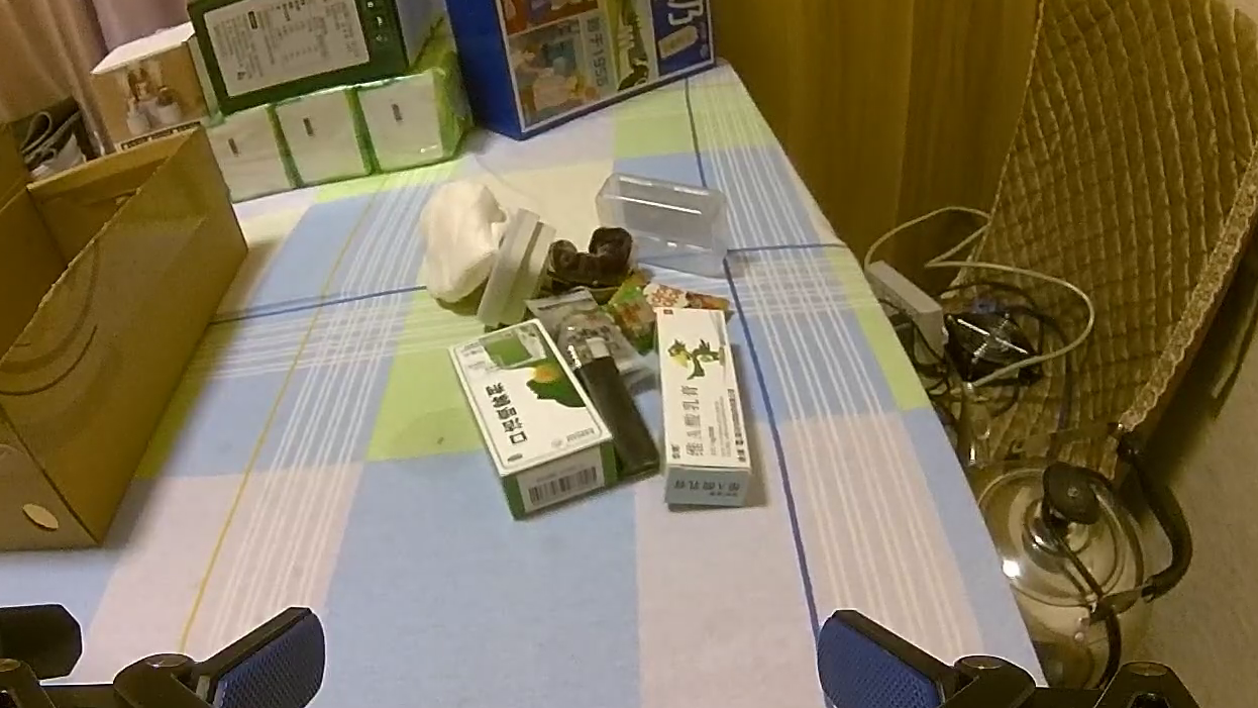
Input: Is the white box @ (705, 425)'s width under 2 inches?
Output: yes
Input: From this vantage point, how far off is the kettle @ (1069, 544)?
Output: approximately 18.1 inches
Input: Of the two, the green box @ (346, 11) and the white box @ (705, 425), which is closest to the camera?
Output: the white box
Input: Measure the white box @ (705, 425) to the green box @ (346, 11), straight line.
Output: approximately 20.5 inches
